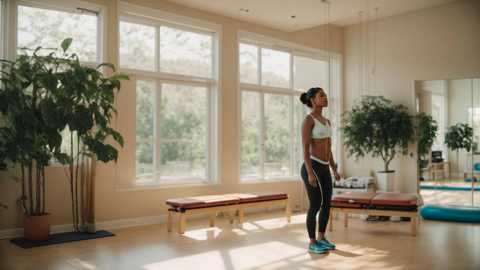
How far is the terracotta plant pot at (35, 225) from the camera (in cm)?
459.8
